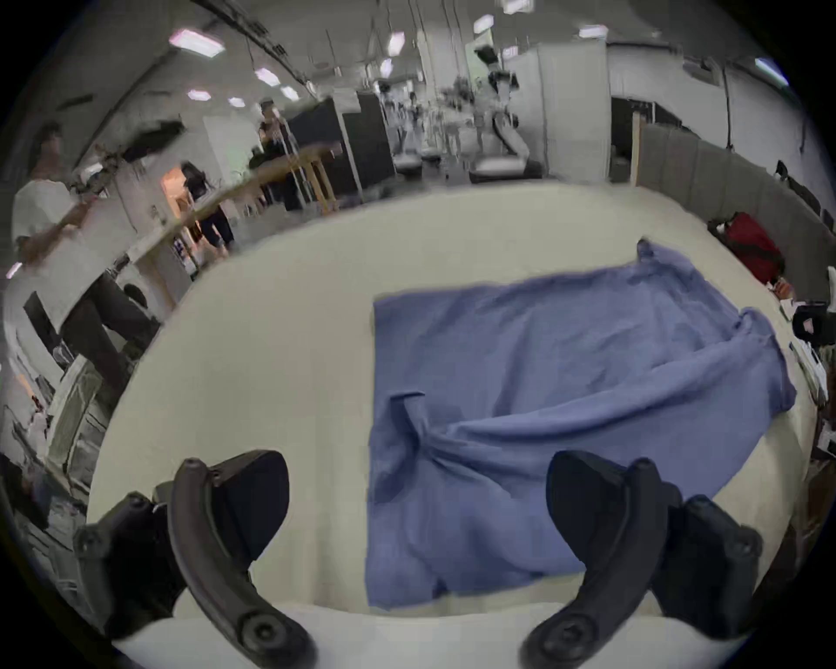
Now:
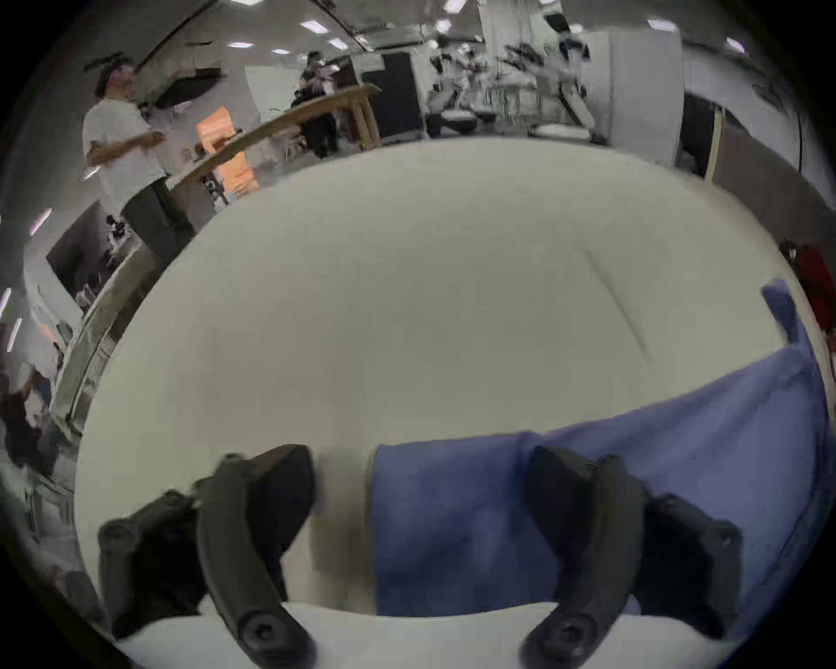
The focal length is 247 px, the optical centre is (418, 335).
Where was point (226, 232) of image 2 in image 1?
[225, 308]
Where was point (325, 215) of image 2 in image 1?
[299, 303]
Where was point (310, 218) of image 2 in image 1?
[290, 305]
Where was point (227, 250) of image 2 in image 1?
[232, 324]
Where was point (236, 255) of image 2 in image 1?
[242, 329]
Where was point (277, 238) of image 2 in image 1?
[271, 318]
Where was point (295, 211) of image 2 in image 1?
[278, 297]
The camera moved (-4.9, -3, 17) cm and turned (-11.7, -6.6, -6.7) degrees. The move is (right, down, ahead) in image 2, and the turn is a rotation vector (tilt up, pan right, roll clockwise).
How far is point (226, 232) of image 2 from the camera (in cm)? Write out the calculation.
Same point in image 1: (225, 308)
Lens distortion: too large to triangulate
Depth by eye: about 33.9 cm
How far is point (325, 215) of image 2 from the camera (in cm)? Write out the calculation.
Same point in image 1: (299, 303)
Lens distortion: too large to triangulate
Depth by eye: about 24.8 cm
